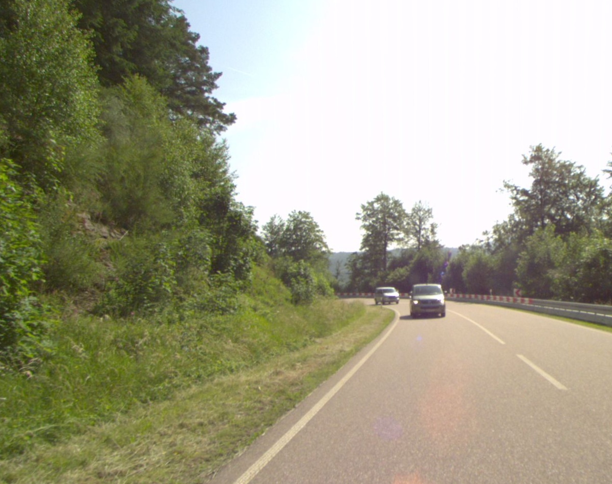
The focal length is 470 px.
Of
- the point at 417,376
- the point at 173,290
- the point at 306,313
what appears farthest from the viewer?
the point at 306,313

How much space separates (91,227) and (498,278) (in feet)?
126

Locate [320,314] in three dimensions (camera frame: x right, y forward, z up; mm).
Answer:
(846, 22064, -3375)

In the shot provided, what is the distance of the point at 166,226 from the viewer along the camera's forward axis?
50.2 feet

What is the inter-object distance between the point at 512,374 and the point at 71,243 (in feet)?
30.6

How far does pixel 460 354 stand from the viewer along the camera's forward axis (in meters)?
10.8

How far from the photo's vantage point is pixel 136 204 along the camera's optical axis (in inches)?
591

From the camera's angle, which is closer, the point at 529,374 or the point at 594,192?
the point at 529,374

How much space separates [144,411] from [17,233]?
3.11 meters

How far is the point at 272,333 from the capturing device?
50.0 feet

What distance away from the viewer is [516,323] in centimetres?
1843

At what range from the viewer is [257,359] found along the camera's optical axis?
437 inches

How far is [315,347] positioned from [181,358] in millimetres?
6781

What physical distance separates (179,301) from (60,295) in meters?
2.27

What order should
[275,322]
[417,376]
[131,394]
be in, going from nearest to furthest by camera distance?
[131,394] < [417,376] < [275,322]

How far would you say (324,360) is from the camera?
37.0 feet

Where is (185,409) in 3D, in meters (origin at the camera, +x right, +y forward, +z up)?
(-1.66, 7.34, -2.48)

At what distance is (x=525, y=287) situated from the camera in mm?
33773

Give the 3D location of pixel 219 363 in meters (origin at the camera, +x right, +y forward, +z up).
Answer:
(-1.59, 9.86, -2.44)

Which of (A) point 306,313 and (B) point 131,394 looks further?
(A) point 306,313

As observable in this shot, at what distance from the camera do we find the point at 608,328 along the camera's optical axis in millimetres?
14168

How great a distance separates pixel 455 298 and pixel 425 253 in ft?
71.2

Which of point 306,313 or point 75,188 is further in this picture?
point 306,313
